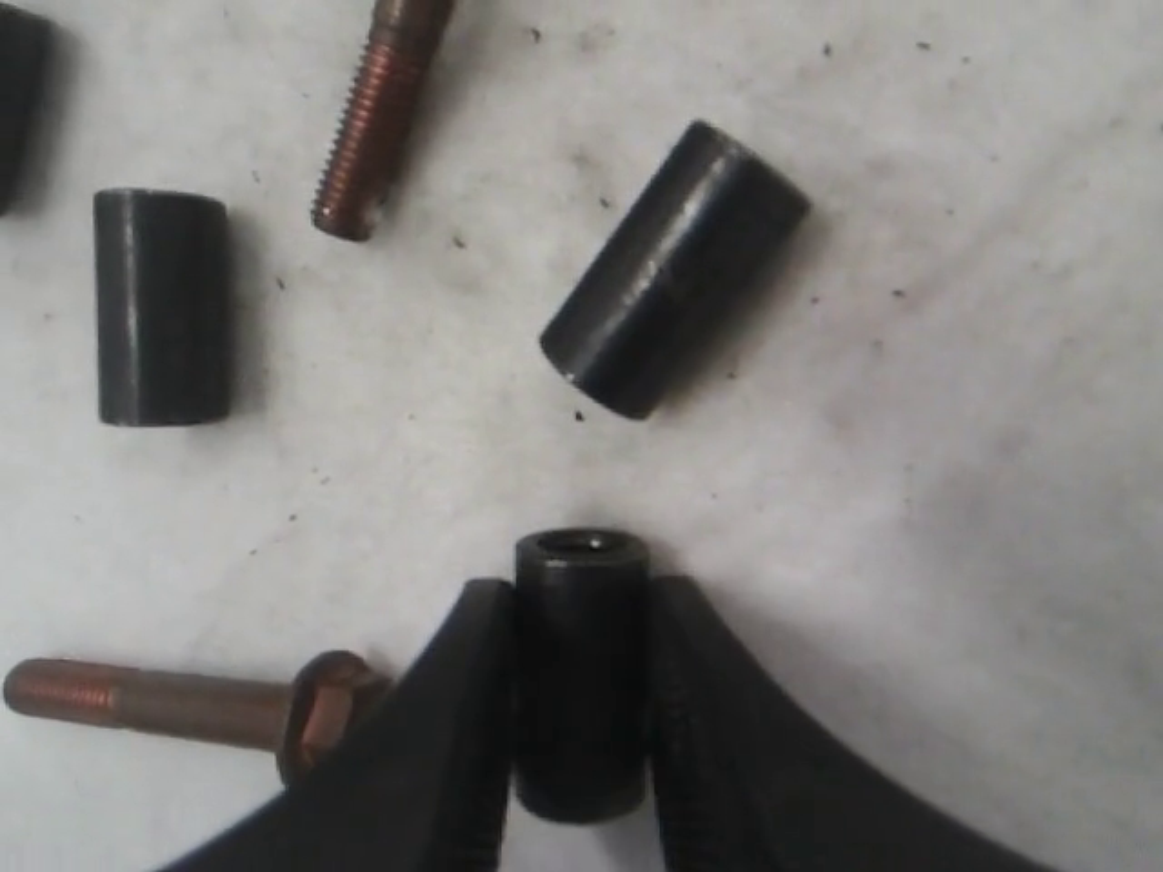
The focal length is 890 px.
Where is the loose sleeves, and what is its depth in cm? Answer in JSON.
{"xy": [676, 267], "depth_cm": 10.3}
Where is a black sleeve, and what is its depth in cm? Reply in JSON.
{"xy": [582, 698], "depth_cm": 10.7}
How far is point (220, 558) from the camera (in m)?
0.144
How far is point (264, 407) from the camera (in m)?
0.139
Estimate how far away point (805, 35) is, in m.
0.109
